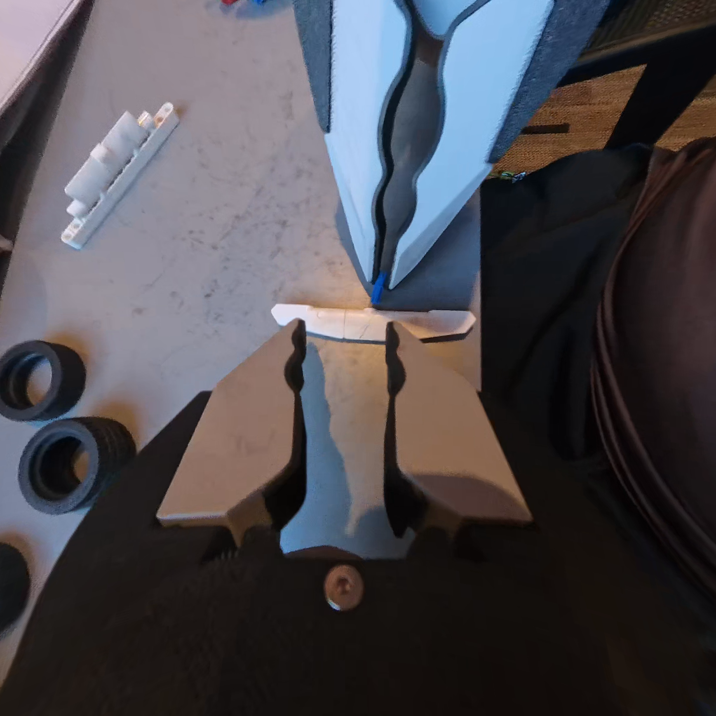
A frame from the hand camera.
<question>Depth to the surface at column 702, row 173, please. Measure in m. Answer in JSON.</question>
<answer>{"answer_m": 0.201}</answer>
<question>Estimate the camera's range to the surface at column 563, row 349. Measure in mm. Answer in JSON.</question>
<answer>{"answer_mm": 235}</answer>
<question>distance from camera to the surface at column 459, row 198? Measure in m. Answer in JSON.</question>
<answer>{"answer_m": 0.126}</answer>
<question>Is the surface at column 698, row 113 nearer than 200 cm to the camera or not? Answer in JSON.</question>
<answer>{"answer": true}</answer>
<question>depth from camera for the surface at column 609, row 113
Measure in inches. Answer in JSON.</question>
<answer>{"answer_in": 35.5}</answer>
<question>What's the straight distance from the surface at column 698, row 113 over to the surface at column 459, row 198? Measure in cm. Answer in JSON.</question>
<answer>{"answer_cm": 125.7}</answer>
